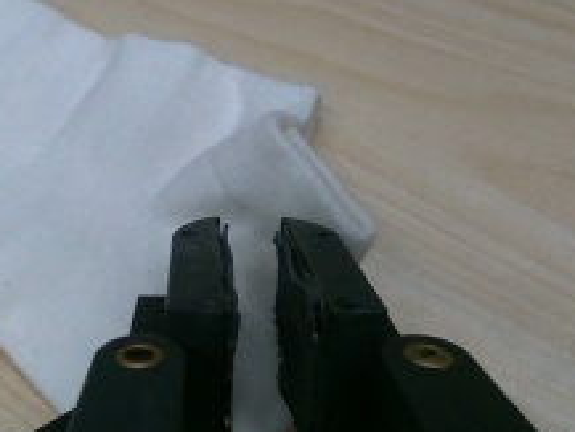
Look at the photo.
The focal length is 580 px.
which is nearer, point 414,117 or point 459,276
A) point 414,117
B) point 459,276
=> B) point 459,276
Please estimate how far point 414,117 lies from point 459,276.
A) 0.2in
B) 0.9in
C) 0.4in
D) 1.7in
=> D) 1.7in
What's the 3D distance point 523,255 to point 374,6?
A) 1.7in
B) 3.1in
=> B) 3.1in
How far is point 438,242 to point 486,284?
=> 0.5in
Report the depth value at point 486,284.
A) 14.5in
B) 8.4in
C) 4.9in
=> C) 4.9in
How far back from the lens is point 374,6?
A) 1.4in
B) 6.5in
C) 3.0in
D) 14.2in
=> B) 6.5in
